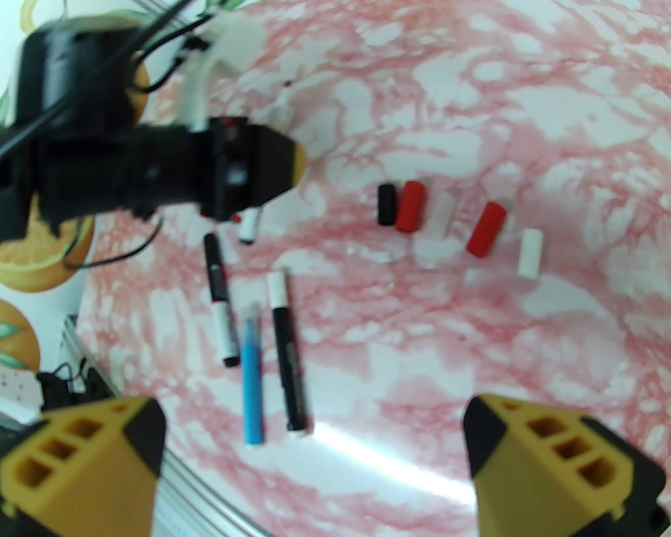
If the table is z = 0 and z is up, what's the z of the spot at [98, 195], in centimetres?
18.0 centimetres
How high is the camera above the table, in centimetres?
24.5 centimetres
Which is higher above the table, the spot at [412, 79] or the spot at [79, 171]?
The spot at [79, 171]
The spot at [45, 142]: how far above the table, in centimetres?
22.5 centimetres
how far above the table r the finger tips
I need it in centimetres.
15.9 centimetres
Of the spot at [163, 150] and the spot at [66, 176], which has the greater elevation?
The spot at [66, 176]
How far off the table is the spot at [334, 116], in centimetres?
0.0 centimetres
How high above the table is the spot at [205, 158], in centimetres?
12.7 centimetres
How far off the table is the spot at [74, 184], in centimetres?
19.7 centimetres
